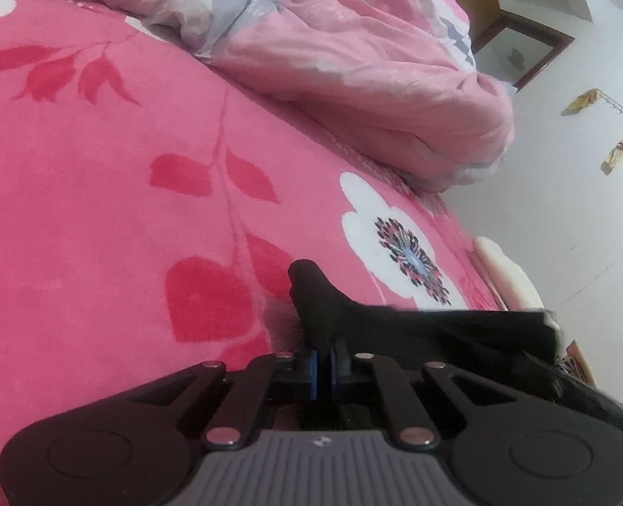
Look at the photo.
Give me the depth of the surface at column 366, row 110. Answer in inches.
16.5 inches
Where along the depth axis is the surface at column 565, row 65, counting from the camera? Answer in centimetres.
140.9 centimetres
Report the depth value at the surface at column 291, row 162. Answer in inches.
12.2 inches
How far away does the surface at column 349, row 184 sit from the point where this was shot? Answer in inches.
15.1 inches
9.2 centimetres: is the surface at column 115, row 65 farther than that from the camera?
yes
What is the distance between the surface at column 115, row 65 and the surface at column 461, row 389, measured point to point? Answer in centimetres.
30.6 centimetres
